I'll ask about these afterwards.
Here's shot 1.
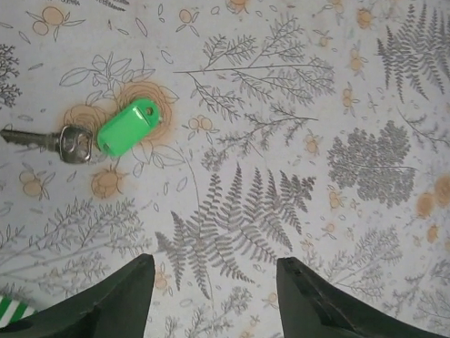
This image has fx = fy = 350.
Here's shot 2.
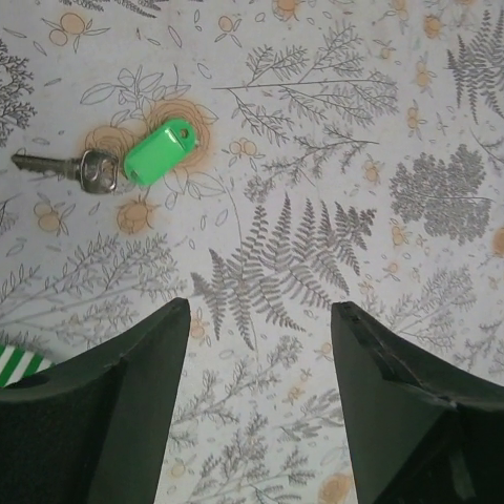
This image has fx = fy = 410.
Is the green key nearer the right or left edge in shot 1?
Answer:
left
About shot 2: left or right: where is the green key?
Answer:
left
